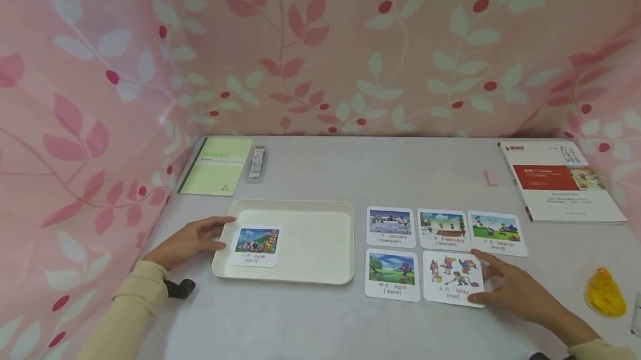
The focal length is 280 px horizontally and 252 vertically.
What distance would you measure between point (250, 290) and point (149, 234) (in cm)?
27.4

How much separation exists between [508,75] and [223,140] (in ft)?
2.31

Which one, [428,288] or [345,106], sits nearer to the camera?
[428,288]

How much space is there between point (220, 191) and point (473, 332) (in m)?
0.59

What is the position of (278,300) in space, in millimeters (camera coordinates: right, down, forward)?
(-78, 245, 524)

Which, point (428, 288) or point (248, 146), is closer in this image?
point (428, 288)

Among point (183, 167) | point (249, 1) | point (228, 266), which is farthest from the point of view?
point (183, 167)

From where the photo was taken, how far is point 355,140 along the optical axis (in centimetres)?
80.3

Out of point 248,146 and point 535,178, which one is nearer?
point 535,178

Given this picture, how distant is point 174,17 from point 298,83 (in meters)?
0.27

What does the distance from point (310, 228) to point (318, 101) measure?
0.34 m

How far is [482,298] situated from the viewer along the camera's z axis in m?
0.48

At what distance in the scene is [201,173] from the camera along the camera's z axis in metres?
0.73

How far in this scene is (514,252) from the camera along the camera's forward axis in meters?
0.56

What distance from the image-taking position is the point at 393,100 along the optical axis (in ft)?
2.22

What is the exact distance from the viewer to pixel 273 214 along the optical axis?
25.10 inches

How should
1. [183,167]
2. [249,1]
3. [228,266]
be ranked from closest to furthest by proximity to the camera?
[249,1], [228,266], [183,167]

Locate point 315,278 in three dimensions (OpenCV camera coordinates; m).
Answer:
(-0.010, 0.204, 0.535)

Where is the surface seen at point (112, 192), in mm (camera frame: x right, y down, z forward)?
(-367, 23, 496)

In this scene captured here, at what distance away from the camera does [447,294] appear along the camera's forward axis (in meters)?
0.51

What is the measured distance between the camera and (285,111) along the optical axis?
716 millimetres

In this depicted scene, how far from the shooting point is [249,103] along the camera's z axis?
28.01 inches

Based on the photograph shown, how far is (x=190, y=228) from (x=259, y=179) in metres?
0.21
